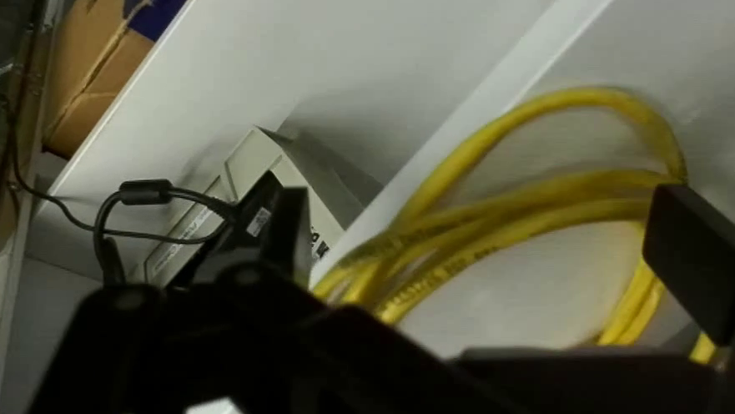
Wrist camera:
What's the distance from my viewpoint to point (634,401)? Answer: approximately 8.5 centimeters
Point (13,349) is further than point (436,200) by how much? Answer: approximately 24.7 centimeters
Which of point (303,378) and point (395,5) is the camera farther from? Answer: point (395,5)
How much more depth does point (254,184) have than point (710,290)? Answer: approximately 29.8 centimeters
